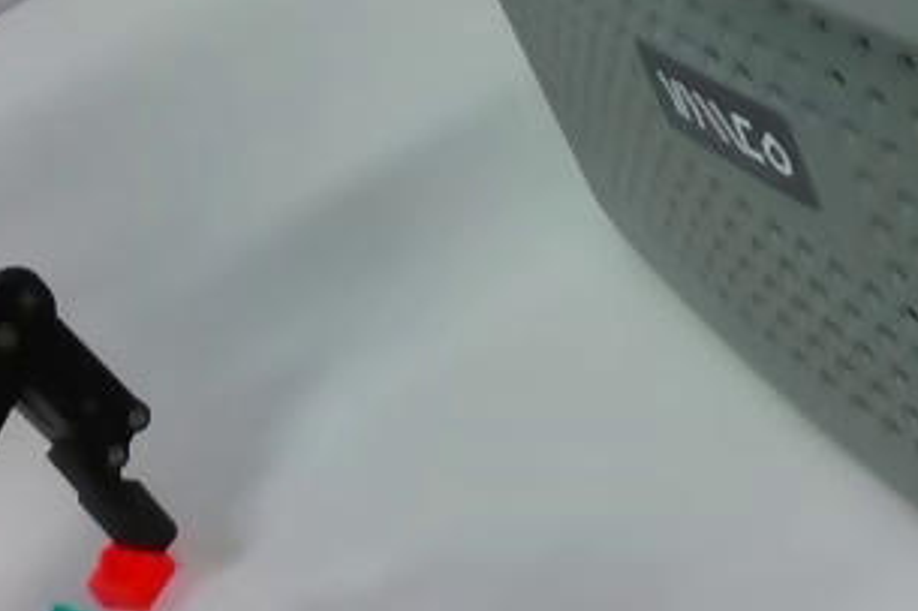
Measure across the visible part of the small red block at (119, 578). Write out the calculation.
True span ≈ 2.0 cm
Endpoints: (92, 574), (169, 586)
Span in the image = √((169 - 92)² + (586 - 574)²) = 78 px
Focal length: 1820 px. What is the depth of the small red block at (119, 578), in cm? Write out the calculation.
Distance from the camera = focal length · true span / span in the image = 1820 · 2.0 / 78 = 46.7 cm
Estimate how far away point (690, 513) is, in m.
0.402
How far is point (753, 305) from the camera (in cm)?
38.1
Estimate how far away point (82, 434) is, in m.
0.423
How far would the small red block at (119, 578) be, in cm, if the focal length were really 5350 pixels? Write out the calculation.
Distance from the camera = focal length · true span / span in the image = 5350 · 2.0 / 78 = 137.2 cm
